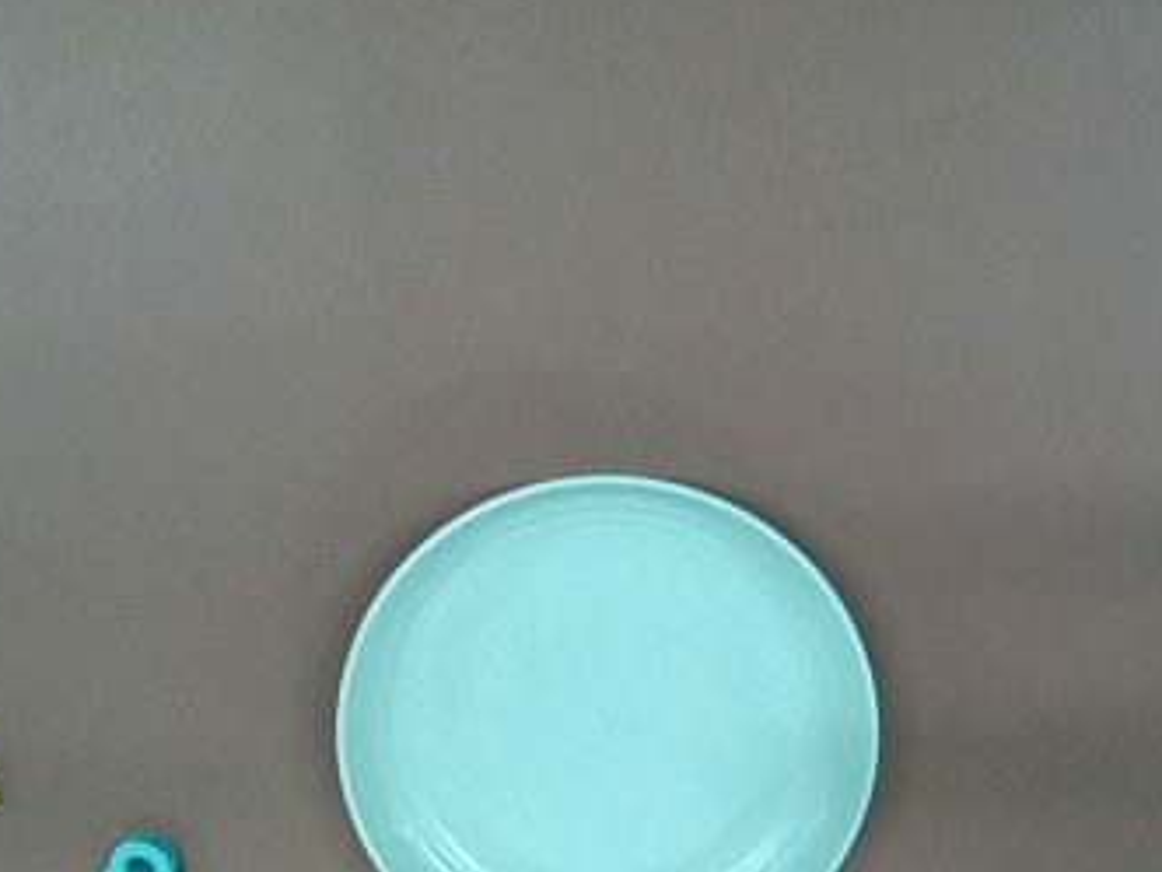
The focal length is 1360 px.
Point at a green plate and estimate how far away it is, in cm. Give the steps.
Pixel: (610, 733)
Edge pixels: (337, 733), (880, 733)
Size in pixels = 880 - 337 = 543 px
Actual size ≈ 19.9 cm
Distance = focal length * actual size / size in pixels = 1360 * 19.9 / 543 = 49.8 cm
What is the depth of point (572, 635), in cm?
50.8
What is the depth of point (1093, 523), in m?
0.51
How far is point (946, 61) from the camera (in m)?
0.47
